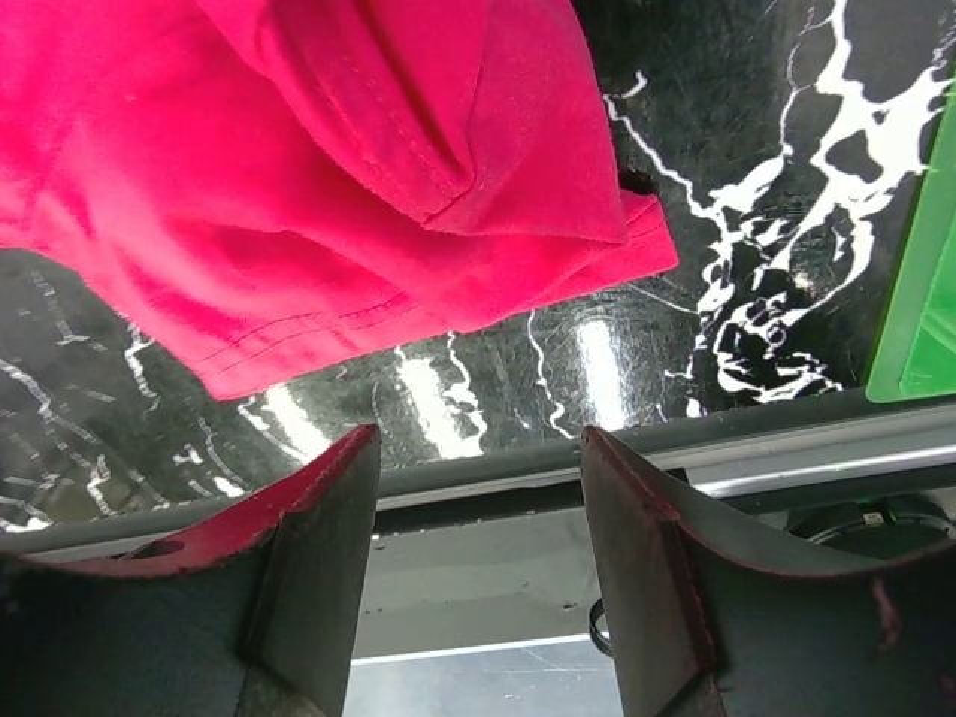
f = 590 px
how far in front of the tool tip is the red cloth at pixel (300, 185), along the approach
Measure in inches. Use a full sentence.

Depth-wise, along the approach, the red cloth at pixel (300, 185) lies in front of the fingers by 1.0 in.

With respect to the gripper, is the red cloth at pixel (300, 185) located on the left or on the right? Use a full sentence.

To grasp the red cloth at pixel (300, 185), the jaws have to slide left.

